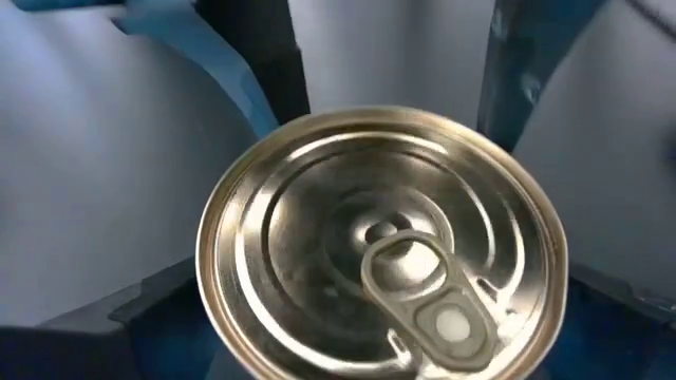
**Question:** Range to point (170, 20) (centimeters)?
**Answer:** It's about 9.8cm away.

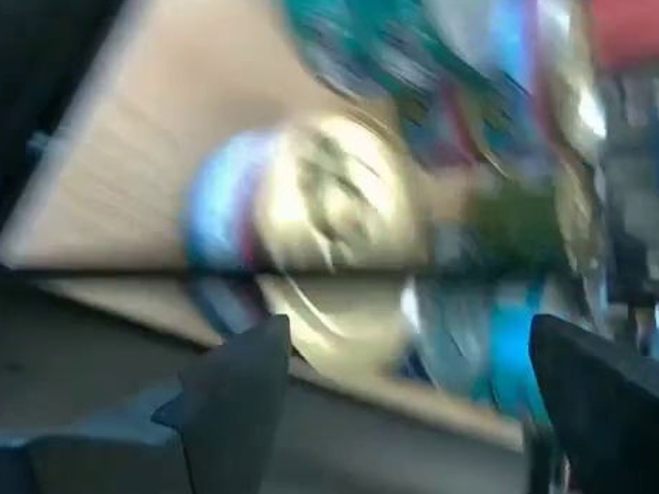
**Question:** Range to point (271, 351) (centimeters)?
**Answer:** It's about 9.0cm away.

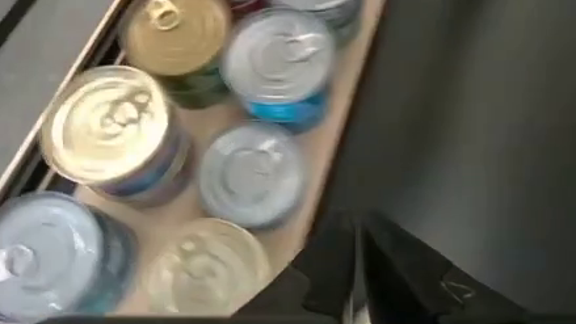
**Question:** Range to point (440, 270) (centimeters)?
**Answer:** It's about 7.1cm away.

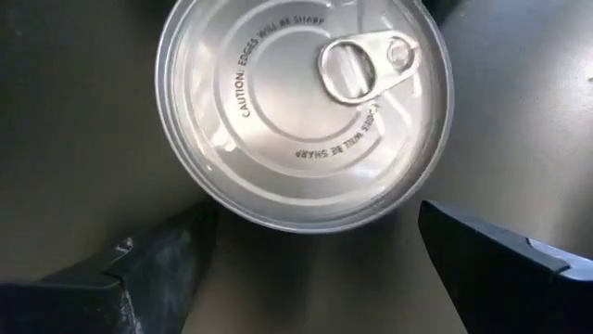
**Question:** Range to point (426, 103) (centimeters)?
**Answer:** It's about 9.5cm away.

